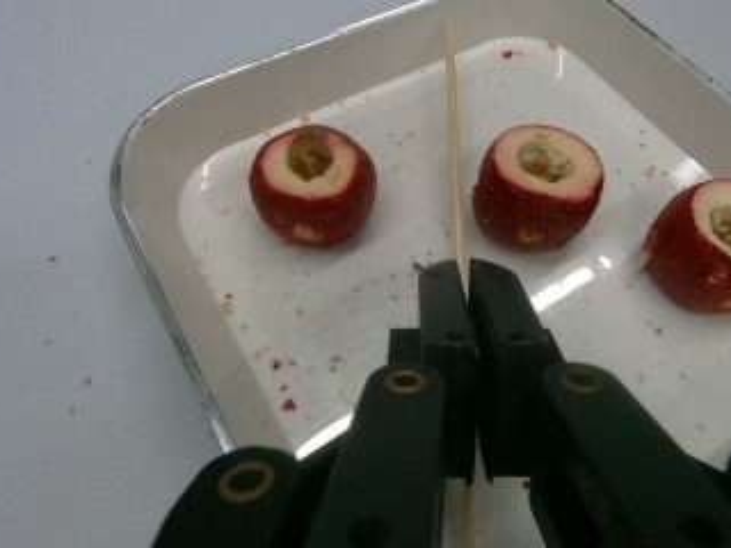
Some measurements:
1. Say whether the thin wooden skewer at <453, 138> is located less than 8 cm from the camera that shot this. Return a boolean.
False
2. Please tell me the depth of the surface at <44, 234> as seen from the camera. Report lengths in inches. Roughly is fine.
Roughly 5 in from the viewpoint.
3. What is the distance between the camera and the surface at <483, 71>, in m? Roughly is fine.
Around 0.15 m.
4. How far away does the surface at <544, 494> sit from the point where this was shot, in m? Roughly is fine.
I'd say 0.07 m.
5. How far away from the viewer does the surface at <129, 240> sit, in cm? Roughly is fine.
That's 11 cm.
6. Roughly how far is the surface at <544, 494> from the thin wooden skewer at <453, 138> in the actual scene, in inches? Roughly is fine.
It comes to 4 in.
